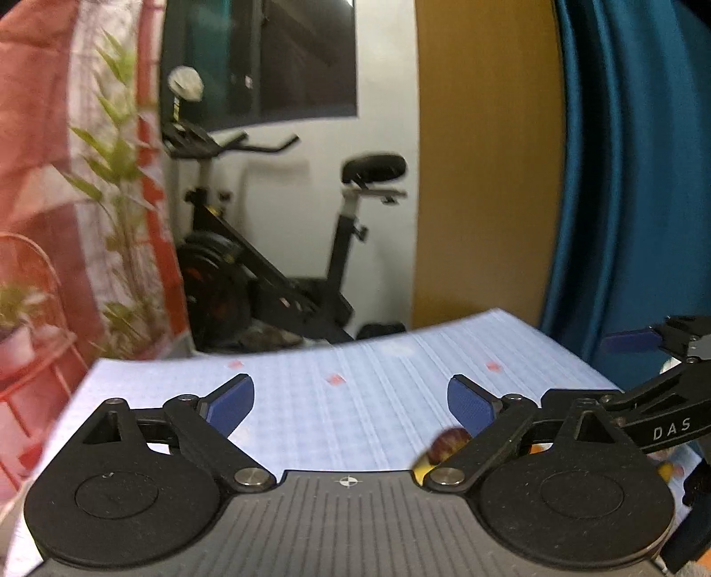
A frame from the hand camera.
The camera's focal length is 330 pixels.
> Camera-wise, pixel (180, 370) or pixel (235, 52), which is closer? Answer in JSON.
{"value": "pixel (180, 370)"}
> For this image, determine the depth of pixel (408, 300). Report lengths in m. Answer in JSON.
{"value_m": 1.372}
> 2.7 metres — is pixel (255, 327) closer than that to the camera? Answer in JSON.
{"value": true}
> Would you say pixel (305, 398) sits under 0.19 metres away from the camera? Answer in JSON.
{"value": false}
> Would you say pixel (366, 39) lies more than 2 metres from where the camera is? Answer in JSON.
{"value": false}
